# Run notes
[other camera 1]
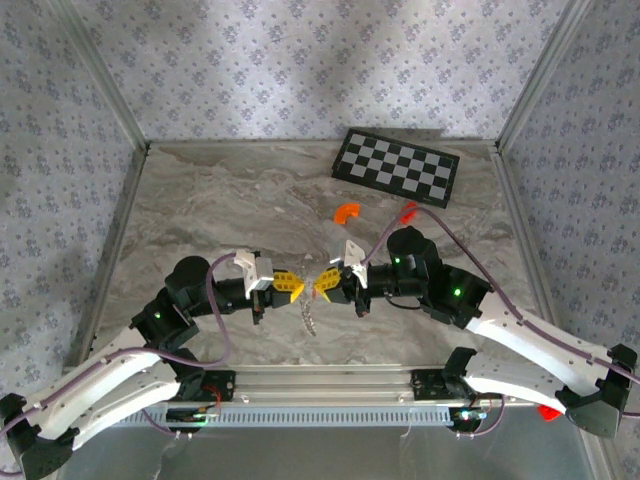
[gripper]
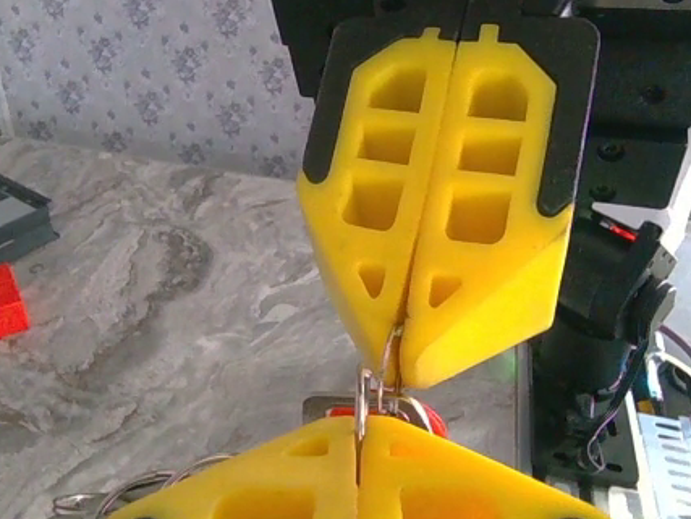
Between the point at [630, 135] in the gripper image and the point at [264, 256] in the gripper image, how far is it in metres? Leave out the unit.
0.495
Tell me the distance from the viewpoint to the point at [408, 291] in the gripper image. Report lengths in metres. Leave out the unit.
0.112
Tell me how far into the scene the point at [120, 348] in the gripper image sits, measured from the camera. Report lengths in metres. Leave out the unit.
0.511
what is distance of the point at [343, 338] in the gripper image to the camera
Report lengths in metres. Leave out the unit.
0.536
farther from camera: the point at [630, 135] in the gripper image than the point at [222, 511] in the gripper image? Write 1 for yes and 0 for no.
1
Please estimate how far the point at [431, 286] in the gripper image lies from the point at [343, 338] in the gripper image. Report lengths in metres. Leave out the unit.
0.432
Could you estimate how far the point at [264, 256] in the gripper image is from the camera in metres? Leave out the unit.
0.624
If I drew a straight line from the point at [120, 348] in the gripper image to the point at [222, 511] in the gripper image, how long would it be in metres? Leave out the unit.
0.471
